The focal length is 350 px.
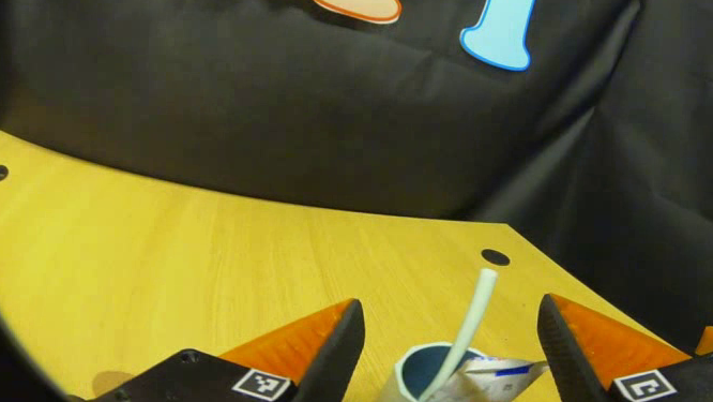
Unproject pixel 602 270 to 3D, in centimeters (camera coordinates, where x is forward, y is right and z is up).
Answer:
(68.4, 59.3, -22.4)

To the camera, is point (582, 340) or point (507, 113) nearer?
point (582, 340)

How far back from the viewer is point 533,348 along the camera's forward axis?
331mm

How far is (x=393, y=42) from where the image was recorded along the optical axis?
1.543 ft

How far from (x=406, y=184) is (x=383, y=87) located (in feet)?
0.68

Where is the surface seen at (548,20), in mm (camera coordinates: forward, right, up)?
(504, 356, 401)

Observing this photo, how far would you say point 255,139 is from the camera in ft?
1.62

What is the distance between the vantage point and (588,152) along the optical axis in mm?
723

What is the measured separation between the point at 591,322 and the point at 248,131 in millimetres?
486

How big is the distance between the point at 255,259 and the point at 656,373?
1.318 ft

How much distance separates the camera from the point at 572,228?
30.50 inches

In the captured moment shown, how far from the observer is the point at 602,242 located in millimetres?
686

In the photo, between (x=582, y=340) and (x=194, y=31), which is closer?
(x=582, y=340)

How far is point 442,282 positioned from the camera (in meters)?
0.45

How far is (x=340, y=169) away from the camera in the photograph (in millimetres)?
564

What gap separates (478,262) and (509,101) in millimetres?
345

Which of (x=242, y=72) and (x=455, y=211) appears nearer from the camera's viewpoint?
(x=242, y=72)
